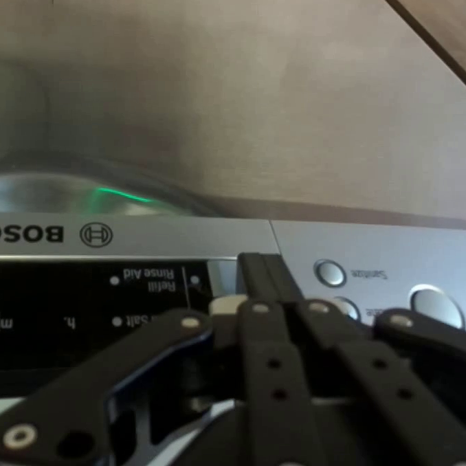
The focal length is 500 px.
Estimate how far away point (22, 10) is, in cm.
31.0
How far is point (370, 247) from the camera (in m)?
0.209
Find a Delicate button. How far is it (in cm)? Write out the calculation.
Location: (433, 303)
Opposite edges: (412, 295), (462, 315)
Size in pixels = sqrt((462 - 412)^2 + (315 - 295)^2) = 54 px
Physical size: about 2.0 cm
Distance = focal length * physical size / size in pixels = 500 * 2.0 / 54 = 18.5 cm
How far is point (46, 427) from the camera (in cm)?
8.7
